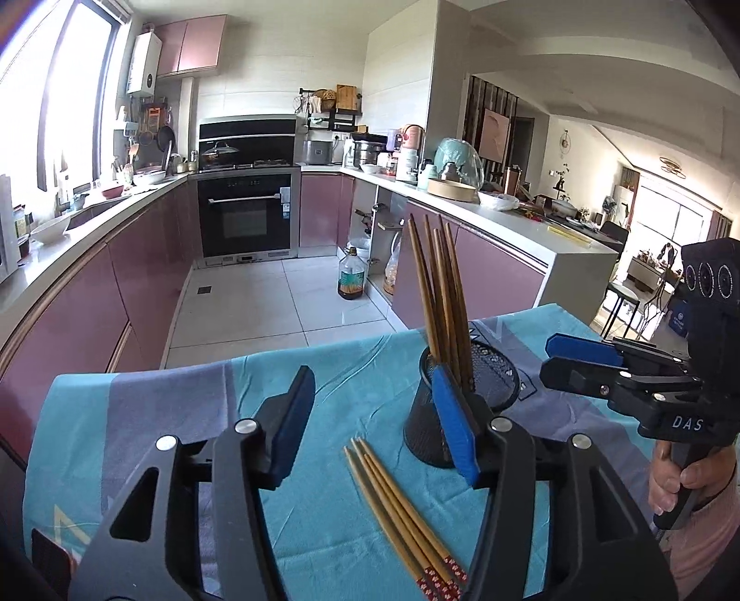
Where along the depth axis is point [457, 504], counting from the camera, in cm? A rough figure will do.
19

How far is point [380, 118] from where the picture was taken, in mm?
2026

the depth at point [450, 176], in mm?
1285

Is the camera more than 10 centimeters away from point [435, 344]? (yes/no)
Yes

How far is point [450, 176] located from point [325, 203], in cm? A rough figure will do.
121

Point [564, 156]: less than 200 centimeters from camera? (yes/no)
No

